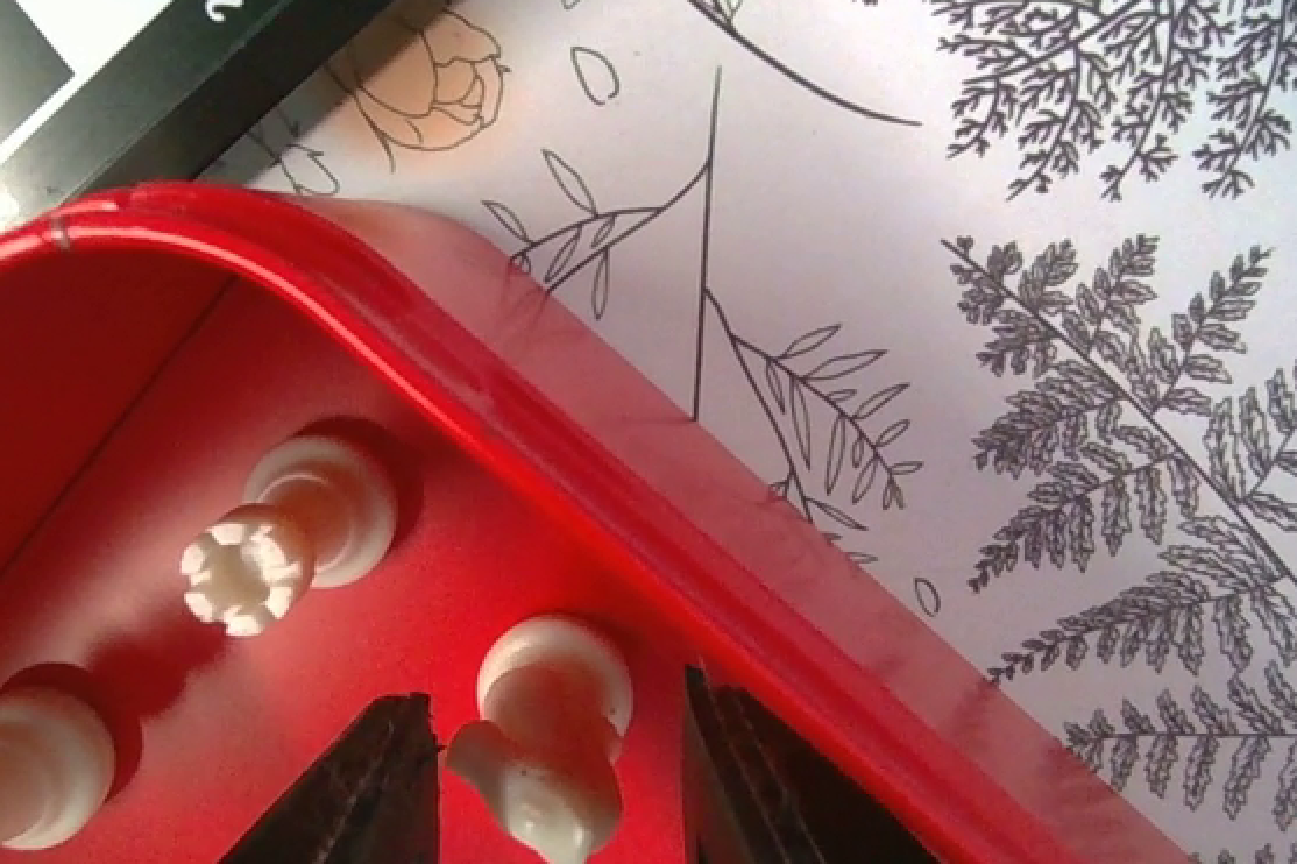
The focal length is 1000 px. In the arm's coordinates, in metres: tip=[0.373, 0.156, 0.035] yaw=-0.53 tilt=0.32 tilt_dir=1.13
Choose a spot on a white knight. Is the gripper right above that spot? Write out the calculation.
White knight: pixel (546, 746)
Where the gripper would land: (578, 748)
Gap right in the image ~ -0.004 m
Gap up in the image ~ -0.001 m
Image right, in the arm's axes = (cos(yaw), sin(yaw)) = (cos(-0.53), sin(-0.53)) = (0.863, -0.506)
Image up, in the arm's axes = (-sin(yaw), cos(yaw)) = (0.506, 0.863)
Move = gap right * image right + gap up * image up = -0.004 * (0.863, -0.506) + (-0.001) * (0.506, 0.863) = (-0.004, 0.001) m
Goal = tip + move = (0.373, 0.156) + (-0.004, 0.001) = (0.369, 0.157) m
Distance to move = sqrt((-0.004)**2 + 0.001**2) = 0.004 m
Lined up (within 0.02 m)? 0.004 < 0.02, so yes
